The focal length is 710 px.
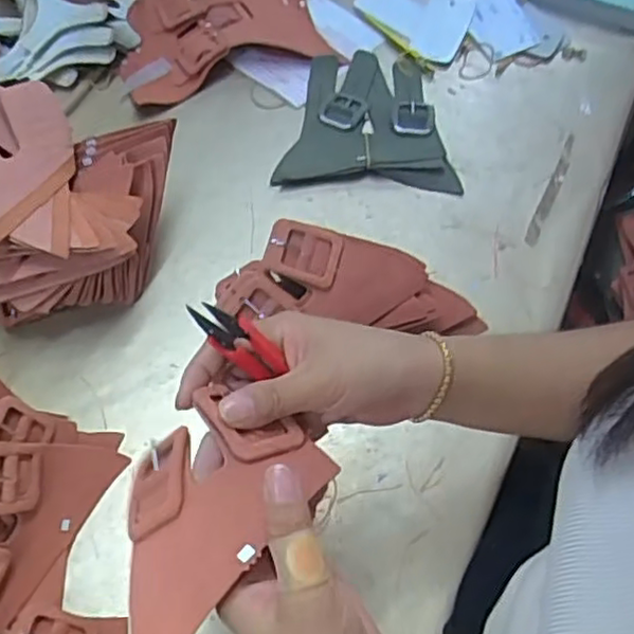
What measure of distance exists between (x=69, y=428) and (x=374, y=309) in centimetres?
25.7

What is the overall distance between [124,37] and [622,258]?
618 millimetres

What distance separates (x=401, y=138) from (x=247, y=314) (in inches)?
11.19

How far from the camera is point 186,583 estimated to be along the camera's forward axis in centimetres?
31.8

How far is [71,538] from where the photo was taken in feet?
1.682

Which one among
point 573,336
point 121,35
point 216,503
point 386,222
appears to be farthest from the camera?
point 121,35

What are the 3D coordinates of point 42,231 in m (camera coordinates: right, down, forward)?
(-0.201, -0.063, 0.510)

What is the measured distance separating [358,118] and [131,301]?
11.60 inches

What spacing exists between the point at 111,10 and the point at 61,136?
22.9 cm

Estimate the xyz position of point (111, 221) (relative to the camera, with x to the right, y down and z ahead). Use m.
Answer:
(-0.164, -0.076, 0.559)

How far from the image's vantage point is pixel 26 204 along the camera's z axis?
52.7 centimetres

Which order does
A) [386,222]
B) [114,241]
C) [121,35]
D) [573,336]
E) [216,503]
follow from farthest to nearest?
[121,35], [386,222], [114,241], [573,336], [216,503]

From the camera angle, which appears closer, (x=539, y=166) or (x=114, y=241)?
(x=114, y=241)

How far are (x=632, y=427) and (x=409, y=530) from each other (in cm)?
26.2

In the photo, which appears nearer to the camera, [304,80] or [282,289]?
[282,289]

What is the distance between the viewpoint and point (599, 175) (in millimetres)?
706

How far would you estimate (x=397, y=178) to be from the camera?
695mm

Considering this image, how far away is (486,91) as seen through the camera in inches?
29.79

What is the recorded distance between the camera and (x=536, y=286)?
0.642 m

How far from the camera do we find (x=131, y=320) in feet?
2.014

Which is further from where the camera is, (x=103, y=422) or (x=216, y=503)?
(x=103, y=422)

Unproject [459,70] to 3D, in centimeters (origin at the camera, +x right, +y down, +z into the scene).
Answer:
(15.3, -26.5, 77.2)

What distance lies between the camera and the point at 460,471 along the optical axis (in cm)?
54.9
